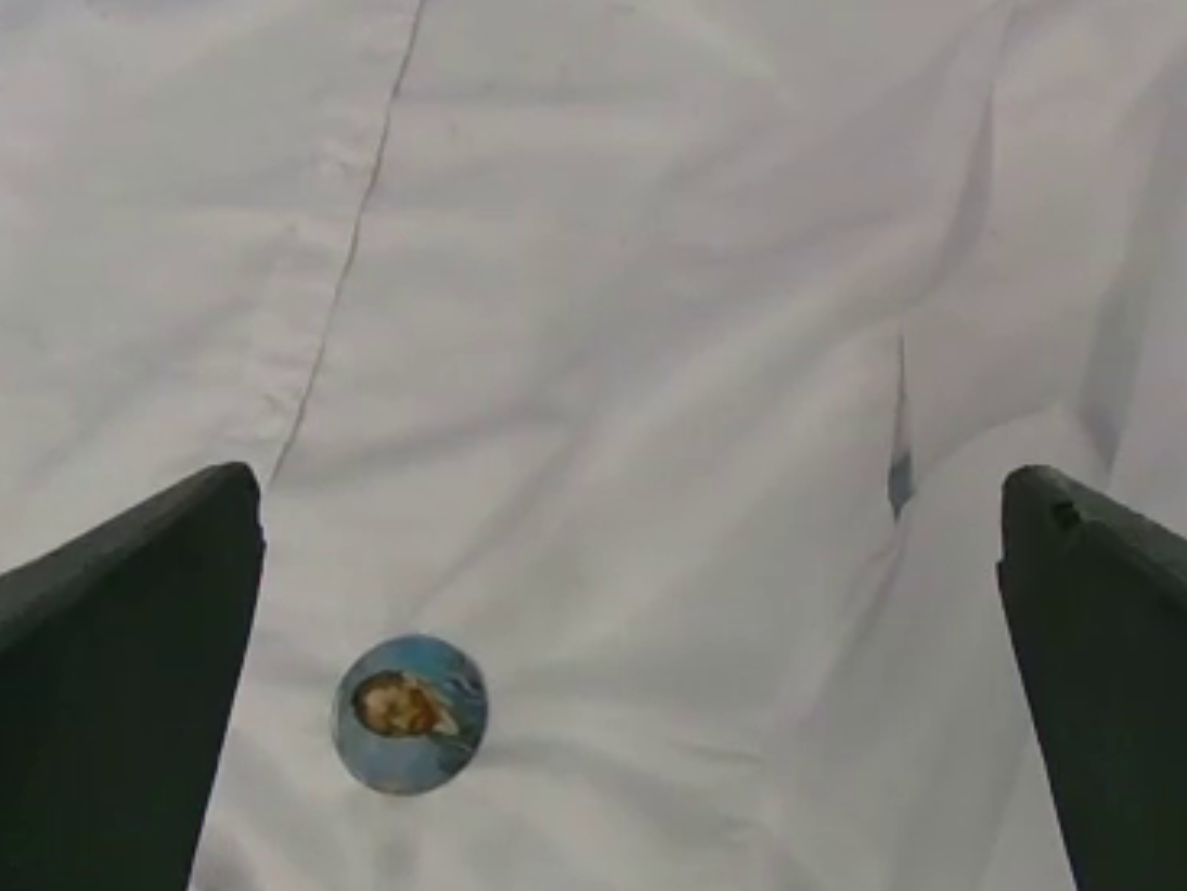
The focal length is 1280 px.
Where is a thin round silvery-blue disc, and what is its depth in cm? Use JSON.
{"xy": [414, 704], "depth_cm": 35.2}
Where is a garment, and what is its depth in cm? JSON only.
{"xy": [486, 79], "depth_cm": 42.0}
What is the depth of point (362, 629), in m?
0.38
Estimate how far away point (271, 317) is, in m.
0.42
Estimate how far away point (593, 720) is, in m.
0.34
